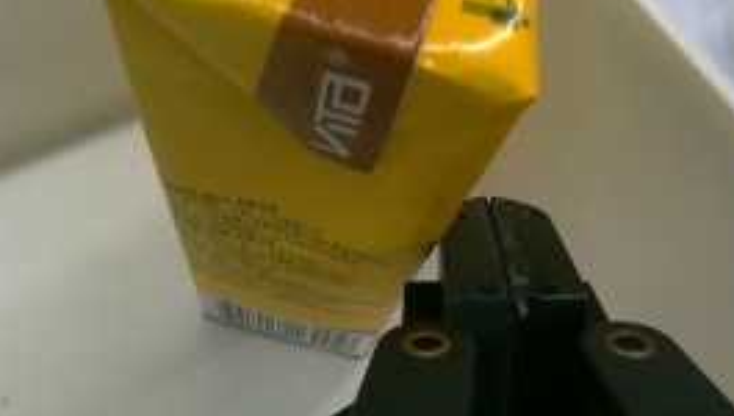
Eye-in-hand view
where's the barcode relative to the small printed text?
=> The barcode is below the small printed text, along the bottom edge.
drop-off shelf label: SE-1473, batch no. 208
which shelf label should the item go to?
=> SE-1473
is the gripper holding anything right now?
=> No, the jaws are closed and empty
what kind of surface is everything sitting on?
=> It's a plain white surface with raised pale walls, like the inside of a bin or tray.
Please determine how far apart the yellow drink carton at 328,117 and the surface at 336,364 are.
=> Looks like 95 mm.
